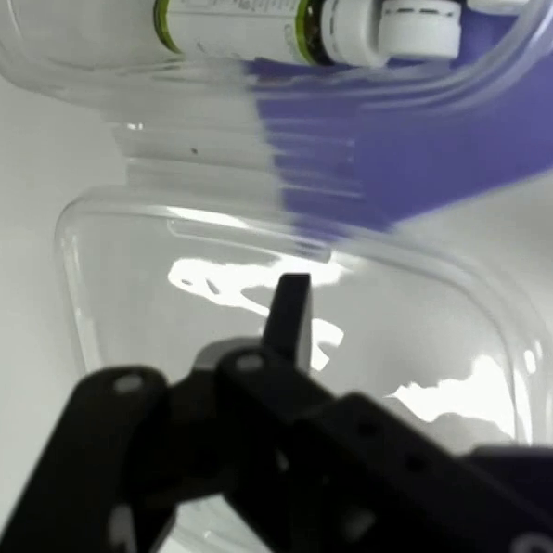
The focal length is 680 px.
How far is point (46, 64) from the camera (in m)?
0.280
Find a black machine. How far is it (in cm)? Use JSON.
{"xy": [336, 482], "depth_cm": 8.8}
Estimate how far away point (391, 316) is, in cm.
21.7
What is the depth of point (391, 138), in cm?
21.0
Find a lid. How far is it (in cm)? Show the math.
Pixel: (353, 4)
Endpoints: (322, 32), (379, 25)
Size in the image = sqrt((379 - 322)**2 + (32 - 25)**2) = 57 px
Physical size ~ 1.7 cm
Distance = focal length * physical size / size in the image = 680 * 1.7 / 57 = 20.3 cm
